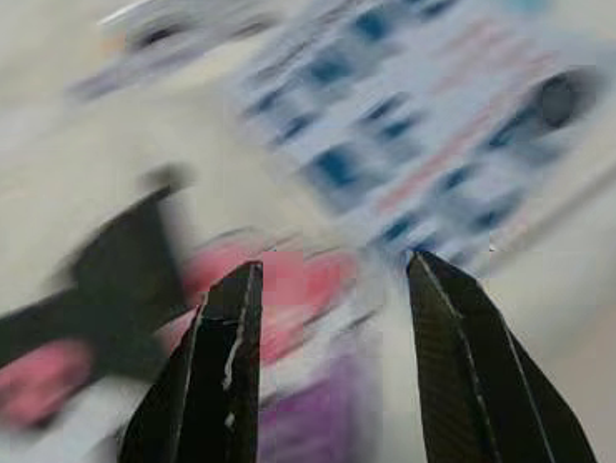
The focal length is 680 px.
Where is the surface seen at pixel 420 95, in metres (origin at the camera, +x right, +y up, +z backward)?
(0.058, 0.070, -0.347)

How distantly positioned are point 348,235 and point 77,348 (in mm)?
131

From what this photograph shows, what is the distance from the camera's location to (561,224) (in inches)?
12.43

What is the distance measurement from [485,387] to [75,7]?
20.31 inches

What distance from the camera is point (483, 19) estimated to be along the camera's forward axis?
1.161ft

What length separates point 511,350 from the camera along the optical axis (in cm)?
8.7

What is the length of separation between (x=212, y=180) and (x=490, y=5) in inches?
6.85

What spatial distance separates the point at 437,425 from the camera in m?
0.090

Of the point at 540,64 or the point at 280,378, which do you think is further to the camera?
the point at 540,64

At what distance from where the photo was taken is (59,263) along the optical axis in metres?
0.319

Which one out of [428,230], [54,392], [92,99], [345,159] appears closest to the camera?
[54,392]

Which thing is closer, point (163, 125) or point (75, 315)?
point (75, 315)

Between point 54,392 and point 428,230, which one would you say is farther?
point 428,230

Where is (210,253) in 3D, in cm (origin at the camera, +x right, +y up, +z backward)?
(-4.5, -1.0, -31.9)

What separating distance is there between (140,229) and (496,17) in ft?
0.697

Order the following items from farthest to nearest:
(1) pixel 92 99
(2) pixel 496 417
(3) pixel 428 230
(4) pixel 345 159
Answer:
(1) pixel 92 99 > (4) pixel 345 159 > (3) pixel 428 230 > (2) pixel 496 417

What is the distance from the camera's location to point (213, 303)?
3.78 inches

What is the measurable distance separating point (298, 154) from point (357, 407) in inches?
5.38

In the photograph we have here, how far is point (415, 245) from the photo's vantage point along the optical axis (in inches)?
12.22

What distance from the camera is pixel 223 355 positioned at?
0.086 metres

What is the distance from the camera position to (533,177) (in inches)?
12.14

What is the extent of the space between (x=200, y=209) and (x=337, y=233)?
0.069 m

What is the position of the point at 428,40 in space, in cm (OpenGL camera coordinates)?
(6.5, 10.3, -36.2)
